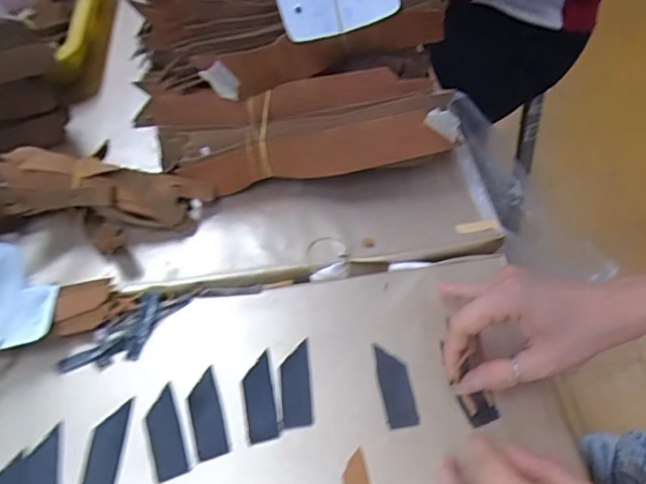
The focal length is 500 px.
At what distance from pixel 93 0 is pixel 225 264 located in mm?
451

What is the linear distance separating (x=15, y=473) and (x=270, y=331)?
0.185m

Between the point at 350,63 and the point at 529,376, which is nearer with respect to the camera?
the point at 529,376

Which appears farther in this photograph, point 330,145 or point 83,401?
point 330,145

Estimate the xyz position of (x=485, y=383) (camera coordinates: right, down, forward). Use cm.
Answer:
(11.0, 9.6, 31.9)

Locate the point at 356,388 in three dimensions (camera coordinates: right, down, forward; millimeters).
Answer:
(26, 107, 355)

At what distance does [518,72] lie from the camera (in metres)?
0.796

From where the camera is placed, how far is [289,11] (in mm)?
473

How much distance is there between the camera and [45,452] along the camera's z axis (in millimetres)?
344

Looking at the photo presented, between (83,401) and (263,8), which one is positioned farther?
(263,8)

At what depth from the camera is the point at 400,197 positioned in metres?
0.459

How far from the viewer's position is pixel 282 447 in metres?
0.333

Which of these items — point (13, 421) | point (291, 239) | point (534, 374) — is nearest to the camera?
point (534, 374)

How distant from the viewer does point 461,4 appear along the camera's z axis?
2.542ft

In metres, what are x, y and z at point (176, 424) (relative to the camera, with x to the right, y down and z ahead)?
(-0.099, 0.127, 0.348)

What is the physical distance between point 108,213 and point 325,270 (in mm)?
182

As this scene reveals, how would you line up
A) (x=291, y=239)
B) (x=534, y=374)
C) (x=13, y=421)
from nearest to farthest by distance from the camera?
(x=534, y=374)
(x=13, y=421)
(x=291, y=239)

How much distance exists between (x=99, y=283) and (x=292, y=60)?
0.254 metres

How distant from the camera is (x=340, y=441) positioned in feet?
1.085

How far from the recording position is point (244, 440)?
0.338 metres

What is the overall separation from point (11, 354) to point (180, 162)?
7.61 inches

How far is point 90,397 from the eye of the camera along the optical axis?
366mm

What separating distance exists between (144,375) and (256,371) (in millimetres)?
80
